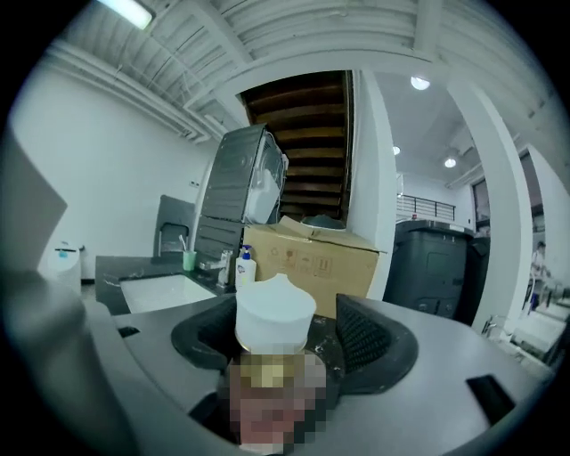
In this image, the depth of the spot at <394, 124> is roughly 8.6 ft.
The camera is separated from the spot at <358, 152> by 4.7 ft.
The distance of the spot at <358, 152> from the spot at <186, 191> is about 9.3 ft.
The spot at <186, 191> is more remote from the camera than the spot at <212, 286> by 5.2 ft.
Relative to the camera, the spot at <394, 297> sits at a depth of 2.1 ft.
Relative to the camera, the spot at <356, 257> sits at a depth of 1.3 ft.
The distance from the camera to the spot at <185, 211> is 6.5 ft.
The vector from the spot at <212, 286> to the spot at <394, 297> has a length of 3.2 ft.
